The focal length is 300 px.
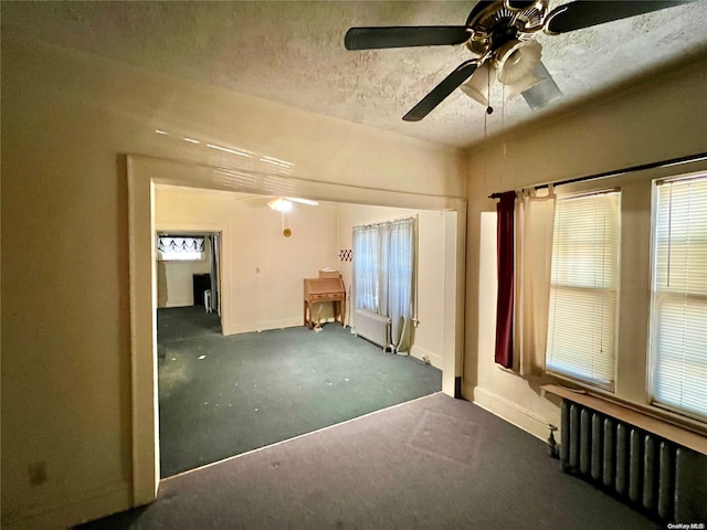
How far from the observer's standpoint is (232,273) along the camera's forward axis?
5.68 m

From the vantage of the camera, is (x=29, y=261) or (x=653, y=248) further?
(x=653, y=248)

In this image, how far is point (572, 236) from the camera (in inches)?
90.0

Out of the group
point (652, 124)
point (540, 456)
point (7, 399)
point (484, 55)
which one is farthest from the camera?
point (540, 456)

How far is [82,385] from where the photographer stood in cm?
167

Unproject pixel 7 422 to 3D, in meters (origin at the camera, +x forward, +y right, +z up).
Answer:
(1.53, -1.77, -0.81)

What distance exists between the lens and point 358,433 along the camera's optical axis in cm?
252

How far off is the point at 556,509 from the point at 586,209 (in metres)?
1.98

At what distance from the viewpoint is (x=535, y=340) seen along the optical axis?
7.95 ft

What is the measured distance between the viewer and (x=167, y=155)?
183 cm

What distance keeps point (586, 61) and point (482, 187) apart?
132 centimetres

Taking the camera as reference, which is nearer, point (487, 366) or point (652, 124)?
point (652, 124)

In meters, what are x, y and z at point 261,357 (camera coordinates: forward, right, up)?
(4.39, -1.36, -1.36)

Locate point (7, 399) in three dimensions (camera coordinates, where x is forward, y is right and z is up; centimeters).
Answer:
(152, -177, -69)

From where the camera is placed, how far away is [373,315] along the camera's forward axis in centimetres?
509

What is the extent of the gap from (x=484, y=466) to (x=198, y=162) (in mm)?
2855

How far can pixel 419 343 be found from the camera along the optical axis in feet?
14.5

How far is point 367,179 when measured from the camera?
2.54 m

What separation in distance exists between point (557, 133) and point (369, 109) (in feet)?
4.84

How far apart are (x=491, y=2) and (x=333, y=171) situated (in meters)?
1.50

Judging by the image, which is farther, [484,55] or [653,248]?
[653,248]

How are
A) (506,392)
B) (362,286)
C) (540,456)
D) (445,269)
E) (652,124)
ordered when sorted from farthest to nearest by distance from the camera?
(362,286) > (445,269) > (506,392) > (540,456) > (652,124)

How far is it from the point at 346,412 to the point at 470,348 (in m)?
1.40
